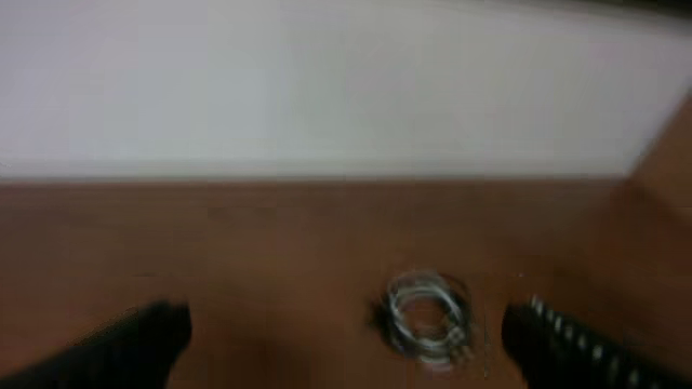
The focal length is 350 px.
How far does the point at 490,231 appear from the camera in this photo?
669 mm

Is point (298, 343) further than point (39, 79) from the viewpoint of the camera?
No

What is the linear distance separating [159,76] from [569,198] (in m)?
0.872

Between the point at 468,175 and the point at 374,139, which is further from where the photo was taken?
the point at 468,175

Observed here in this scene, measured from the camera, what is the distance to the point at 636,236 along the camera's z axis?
29.15 inches

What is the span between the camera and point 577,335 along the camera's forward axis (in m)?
0.072

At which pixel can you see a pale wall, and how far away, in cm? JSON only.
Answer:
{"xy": [323, 88], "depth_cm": 61.7}

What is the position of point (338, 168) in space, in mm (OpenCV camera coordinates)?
(-20, -56, 736)

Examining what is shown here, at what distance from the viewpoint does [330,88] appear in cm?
62.0

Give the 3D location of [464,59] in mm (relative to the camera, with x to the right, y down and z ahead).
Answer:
(214, -250, 648)

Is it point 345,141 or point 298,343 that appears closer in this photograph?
point 298,343

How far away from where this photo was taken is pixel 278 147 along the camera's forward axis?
674 mm

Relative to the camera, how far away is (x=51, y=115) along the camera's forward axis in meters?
0.539

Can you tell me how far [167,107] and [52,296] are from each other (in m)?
0.313

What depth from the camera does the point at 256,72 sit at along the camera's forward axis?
573mm

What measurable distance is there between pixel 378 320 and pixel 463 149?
0.468 meters

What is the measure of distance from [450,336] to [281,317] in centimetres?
23.2

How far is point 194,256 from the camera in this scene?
0.511 m
